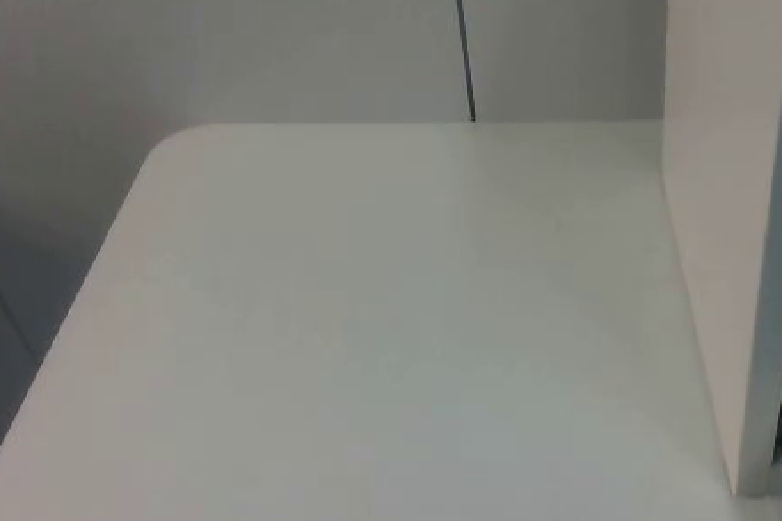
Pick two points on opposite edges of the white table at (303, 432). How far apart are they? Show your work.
Physical size ~ 35.3 cm
Endpoints: (11, 432), (713, 432)
Apparent size = 713 - 11 = 702 px
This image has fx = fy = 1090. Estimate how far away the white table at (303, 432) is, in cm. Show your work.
Distance = focal length * physical size / apparent size = 1090 * 35.3 / 702 = 54.8 cm
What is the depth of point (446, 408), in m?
0.558
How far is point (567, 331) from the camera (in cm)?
59.6
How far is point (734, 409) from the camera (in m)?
0.491
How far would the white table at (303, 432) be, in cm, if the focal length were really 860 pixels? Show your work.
Distance = focal length * physical size / apparent size = 860 * 35.3 / 702 = 43.2 cm
